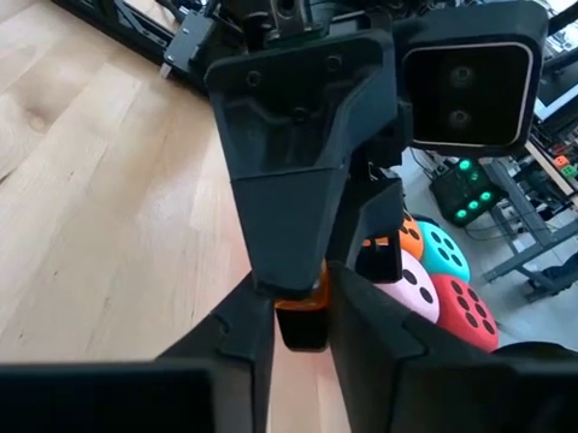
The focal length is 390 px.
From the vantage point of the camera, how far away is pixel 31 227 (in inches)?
10.30

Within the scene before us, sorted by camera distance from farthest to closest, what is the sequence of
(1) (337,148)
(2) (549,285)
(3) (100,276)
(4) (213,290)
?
(2) (549,285) > (4) (213,290) > (3) (100,276) > (1) (337,148)

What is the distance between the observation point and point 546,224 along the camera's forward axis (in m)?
3.06

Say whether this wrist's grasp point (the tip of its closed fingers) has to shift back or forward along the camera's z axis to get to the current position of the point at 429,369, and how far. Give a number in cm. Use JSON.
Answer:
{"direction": "back", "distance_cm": 5.4}

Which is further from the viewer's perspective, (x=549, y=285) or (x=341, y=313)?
(x=549, y=285)

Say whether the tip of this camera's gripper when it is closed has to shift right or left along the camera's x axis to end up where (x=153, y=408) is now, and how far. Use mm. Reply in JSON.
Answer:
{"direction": "left", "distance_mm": 16}

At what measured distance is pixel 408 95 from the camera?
17.8 cm

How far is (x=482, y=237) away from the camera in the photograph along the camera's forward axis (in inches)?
141.48

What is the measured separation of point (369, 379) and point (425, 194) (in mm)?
3669

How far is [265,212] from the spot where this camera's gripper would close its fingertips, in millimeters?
22

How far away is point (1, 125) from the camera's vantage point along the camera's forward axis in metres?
0.30

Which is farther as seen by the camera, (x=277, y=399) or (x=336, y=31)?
(x=277, y=399)

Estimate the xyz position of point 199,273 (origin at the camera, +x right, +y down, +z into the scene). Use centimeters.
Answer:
(-7.7, 4.8, 32.9)

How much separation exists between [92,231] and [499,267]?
11.282 feet

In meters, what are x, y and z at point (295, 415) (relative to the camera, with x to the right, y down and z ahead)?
(0.005, 0.153, 0.301)

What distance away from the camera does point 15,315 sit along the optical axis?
0.729 ft

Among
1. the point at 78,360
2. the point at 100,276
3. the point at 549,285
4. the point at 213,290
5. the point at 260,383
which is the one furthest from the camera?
the point at 549,285

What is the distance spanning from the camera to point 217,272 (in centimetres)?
34.3

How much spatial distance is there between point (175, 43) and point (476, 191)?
330.2cm

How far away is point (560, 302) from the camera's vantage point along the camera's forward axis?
3.82 metres

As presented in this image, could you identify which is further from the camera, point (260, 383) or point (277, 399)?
point (277, 399)

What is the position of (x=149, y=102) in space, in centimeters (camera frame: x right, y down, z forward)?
(-15.9, -13.0, 43.6)

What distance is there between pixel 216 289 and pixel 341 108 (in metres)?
0.23

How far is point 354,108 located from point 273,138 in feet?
0.10

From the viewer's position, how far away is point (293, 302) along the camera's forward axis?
106 millimetres

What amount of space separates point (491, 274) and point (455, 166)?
1.01 m

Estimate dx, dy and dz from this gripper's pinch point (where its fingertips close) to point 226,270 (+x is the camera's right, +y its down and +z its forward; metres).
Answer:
(-0.060, 0.031, 0.242)
